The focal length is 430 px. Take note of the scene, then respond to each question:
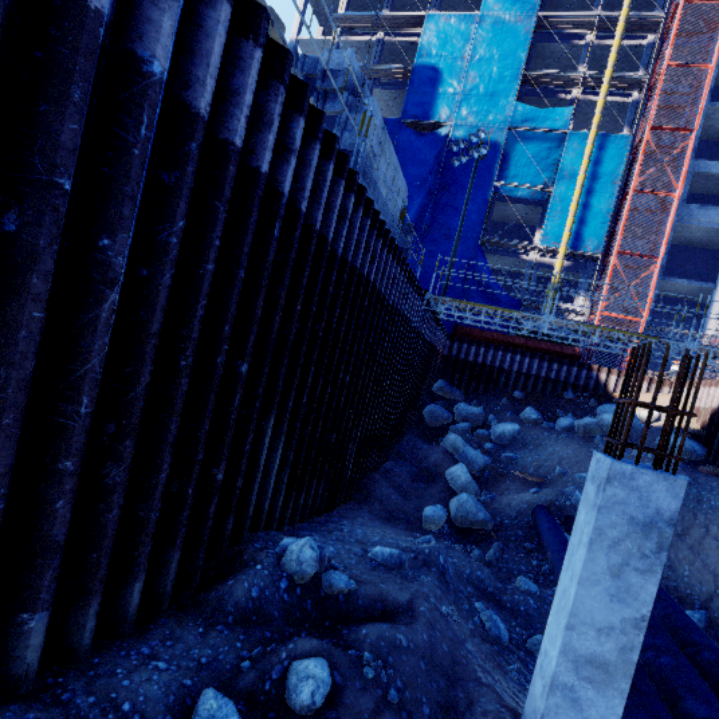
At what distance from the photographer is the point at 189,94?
136 inches

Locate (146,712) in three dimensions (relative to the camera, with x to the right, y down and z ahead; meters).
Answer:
(-1.69, 2.81, 3.24)

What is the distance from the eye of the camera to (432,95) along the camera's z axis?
3343 cm

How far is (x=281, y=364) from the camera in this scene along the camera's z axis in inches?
231

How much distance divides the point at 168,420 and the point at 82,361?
1.12 m

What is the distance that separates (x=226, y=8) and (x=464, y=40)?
37121 mm

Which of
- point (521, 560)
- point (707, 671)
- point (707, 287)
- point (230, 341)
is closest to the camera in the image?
point (230, 341)

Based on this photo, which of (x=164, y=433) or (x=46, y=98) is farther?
(x=164, y=433)

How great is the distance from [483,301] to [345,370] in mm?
24582

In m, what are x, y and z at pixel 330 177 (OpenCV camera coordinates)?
(-0.40, -2.46, 5.99)

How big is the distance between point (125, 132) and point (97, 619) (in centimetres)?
405

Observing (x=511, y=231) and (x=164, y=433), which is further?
(x=511, y=231)

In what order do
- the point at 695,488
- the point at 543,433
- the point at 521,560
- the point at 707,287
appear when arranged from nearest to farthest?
the point at 521,560, the point at 695,488, the point at 543,433, the point at 707,287

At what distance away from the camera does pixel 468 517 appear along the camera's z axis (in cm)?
1289

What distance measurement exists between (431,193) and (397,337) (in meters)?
23.7

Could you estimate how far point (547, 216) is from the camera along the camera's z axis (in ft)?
100

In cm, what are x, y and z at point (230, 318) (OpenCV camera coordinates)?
(-135, -41, 447)

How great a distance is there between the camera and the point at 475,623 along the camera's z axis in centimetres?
736

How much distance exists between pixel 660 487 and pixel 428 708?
11.1ft

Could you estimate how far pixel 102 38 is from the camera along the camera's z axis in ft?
8.81

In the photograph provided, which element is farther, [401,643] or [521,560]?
[521,560]

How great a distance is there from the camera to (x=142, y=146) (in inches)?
121

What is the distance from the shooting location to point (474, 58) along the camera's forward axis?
3279 centimetres
